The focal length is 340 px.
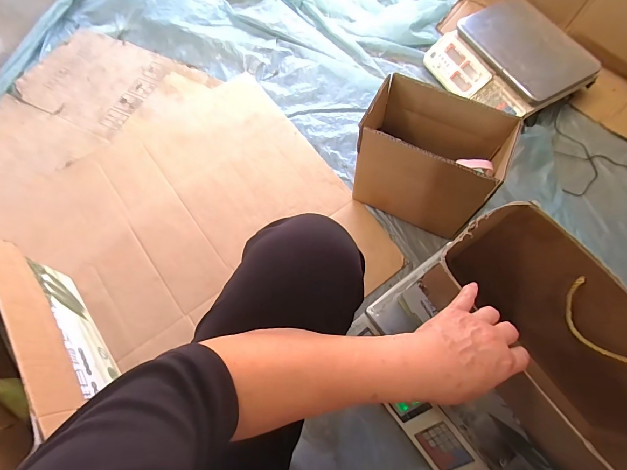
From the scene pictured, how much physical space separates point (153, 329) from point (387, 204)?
588 mm

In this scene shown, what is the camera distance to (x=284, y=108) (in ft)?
3.13

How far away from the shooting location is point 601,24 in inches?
36.20

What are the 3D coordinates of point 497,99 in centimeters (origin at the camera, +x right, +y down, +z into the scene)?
(48.3, -35.4, 87.2)

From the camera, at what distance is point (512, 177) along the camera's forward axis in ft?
2.75

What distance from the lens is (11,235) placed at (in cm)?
81.9

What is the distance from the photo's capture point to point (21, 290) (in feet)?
1.72

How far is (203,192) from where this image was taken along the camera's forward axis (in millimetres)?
844

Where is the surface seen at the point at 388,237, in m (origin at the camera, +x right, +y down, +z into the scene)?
(0.177, 0.005, 0.782)

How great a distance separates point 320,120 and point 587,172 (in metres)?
0.72

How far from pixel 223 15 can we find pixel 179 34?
155 mm

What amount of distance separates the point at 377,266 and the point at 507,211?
0.35 meters

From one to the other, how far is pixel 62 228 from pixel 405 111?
838 millimetres

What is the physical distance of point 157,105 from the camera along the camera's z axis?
0.97m

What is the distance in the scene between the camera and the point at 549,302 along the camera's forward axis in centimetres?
50.4

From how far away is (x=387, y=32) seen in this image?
1021 mm

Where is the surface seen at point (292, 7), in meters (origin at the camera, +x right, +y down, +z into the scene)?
(-0.064, -0.712, 1.074)

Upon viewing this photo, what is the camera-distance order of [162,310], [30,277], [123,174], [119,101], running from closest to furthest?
[30,277]
[162,310]
[123,174]
[119,101]

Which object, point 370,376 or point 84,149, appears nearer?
point 370,376

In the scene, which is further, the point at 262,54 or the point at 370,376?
the point at 262,54

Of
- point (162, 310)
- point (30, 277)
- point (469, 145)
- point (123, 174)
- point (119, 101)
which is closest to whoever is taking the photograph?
point (30, 277)

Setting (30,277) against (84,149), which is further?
(84,149)

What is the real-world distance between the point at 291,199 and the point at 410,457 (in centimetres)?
59.9
